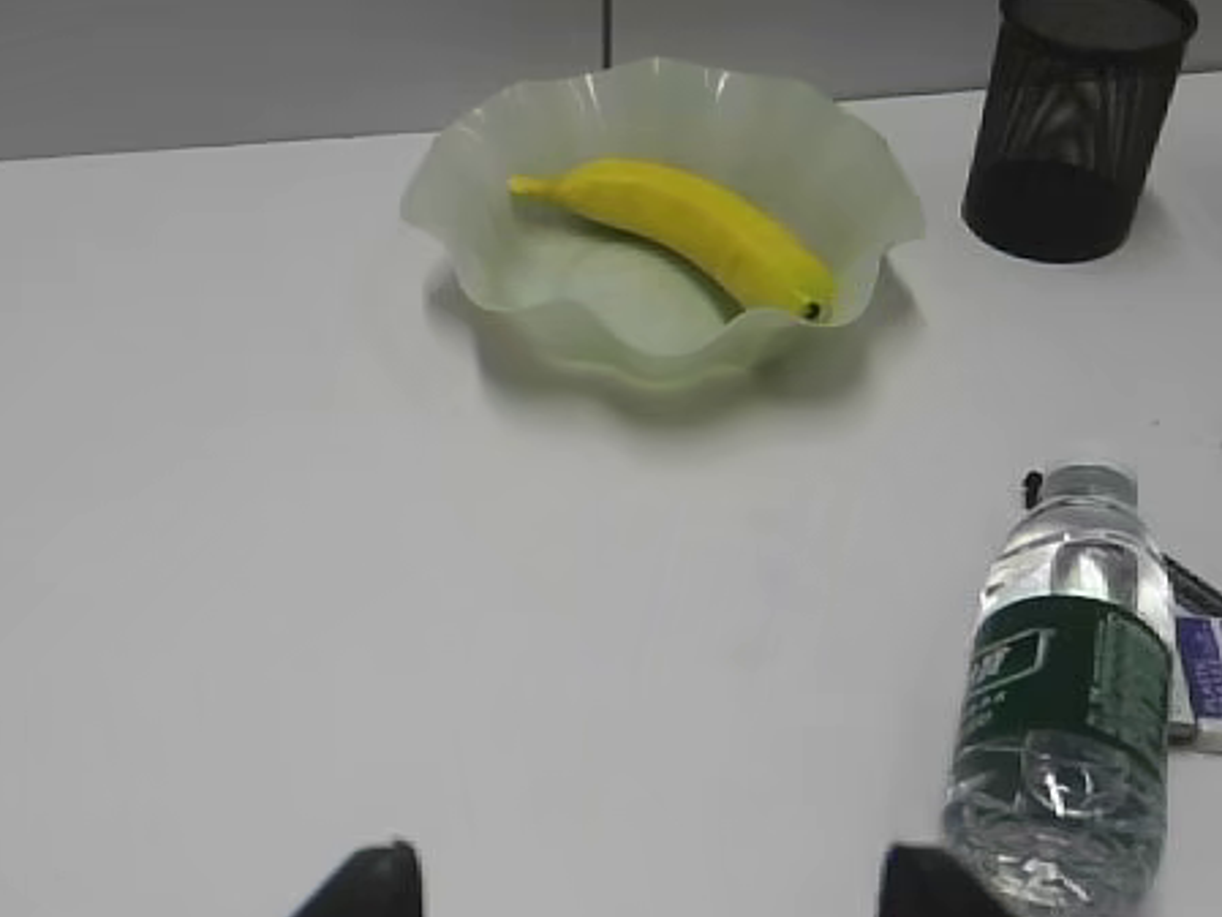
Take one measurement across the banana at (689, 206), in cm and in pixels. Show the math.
True size ≈ 3.4 cm
Endpoints: (669, 248), (704, 177)
Size in the image = √((704 - 669)² + (248 - 177)²) = 79 px
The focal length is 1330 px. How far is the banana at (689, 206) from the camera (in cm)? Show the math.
Distance from the camera = focal length × true size / size in the image = 1330 × 3.4 / 79 = 57.2 cm
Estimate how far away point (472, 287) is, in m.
0.527
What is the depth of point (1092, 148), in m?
0.577
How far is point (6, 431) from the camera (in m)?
0.535
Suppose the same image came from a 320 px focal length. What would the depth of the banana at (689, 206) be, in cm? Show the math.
Distance from the camera = focal length × true size / size in the image = 320 × 3.4 / 79 = 13.8 cm
